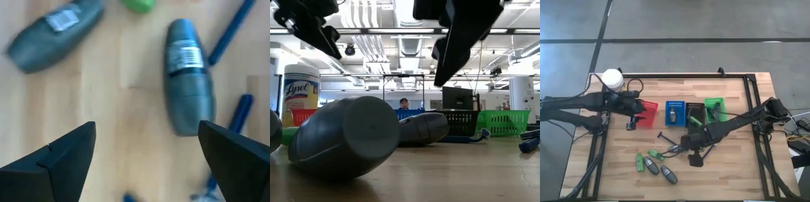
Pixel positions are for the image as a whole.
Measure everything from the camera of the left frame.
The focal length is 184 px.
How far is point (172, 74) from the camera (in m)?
0.159
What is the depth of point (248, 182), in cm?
7.4
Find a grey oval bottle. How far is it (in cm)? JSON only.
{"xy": [188, 76], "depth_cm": 15.4}
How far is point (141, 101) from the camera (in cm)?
19.7
